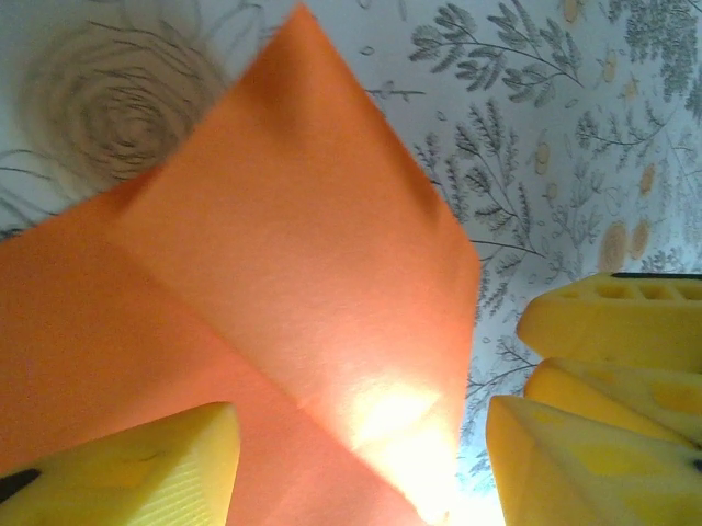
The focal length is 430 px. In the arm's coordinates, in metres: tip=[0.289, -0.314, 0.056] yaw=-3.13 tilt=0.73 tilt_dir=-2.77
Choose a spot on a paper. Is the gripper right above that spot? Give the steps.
Paper: at (275, 274)
Spot straight below the gripper: (278, 364)
Offset right in the image ≈ 0.000 m
Offset up in the image ≈ 0.026 m
Image right, in the arm's axes = (cos(yaw), sin(yaw)) = (cos(-3.13), sin(-3.13)) = (-1.000, -0.012)
Image up, in the arm's axes = (-sin(yaw), cos(yaw)) = (0.012, -1.000)
Move = offset right * image right + offset up * image up = 0.000 * (-1.000, -0.012) + 0.026 * (0.012, -1.000) = (0.000, -0.026) m
New position = tip + move = (0.289, -0.314) + (0.000, -0.026) = (0.289, -0.340) m
Length of the move = sqrt(0.000^2 + (-0.026)^2) = 0.026 m
Lined up (within 0.02 m)? 0.026 >= 0.02, so no
